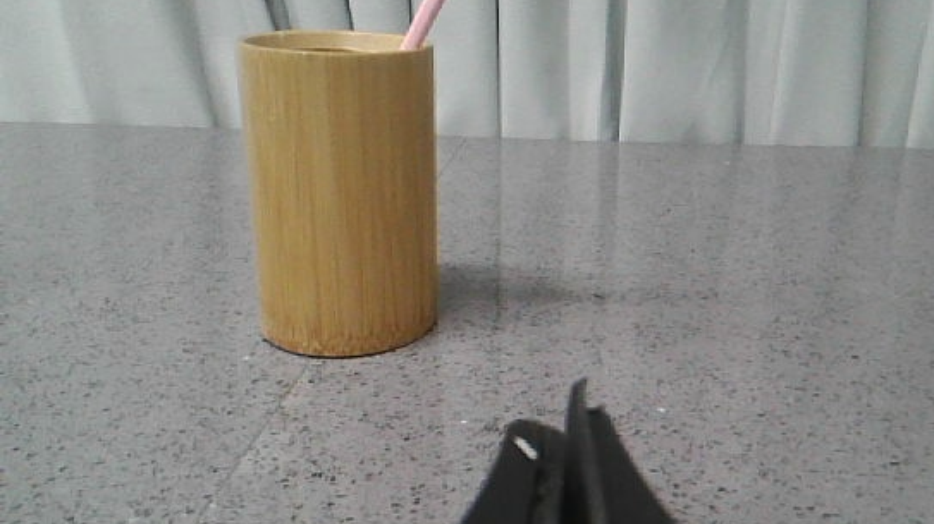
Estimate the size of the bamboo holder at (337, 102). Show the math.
Actual span ≈ 15.0 cm
Edges: (335, 32), (343, 356)
Apparent span = sqrt((343 - 335)^2 + (356 - 32)^2) = 324 px
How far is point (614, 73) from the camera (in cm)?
75.2
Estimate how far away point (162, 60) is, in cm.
77.2
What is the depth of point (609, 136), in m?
0.771
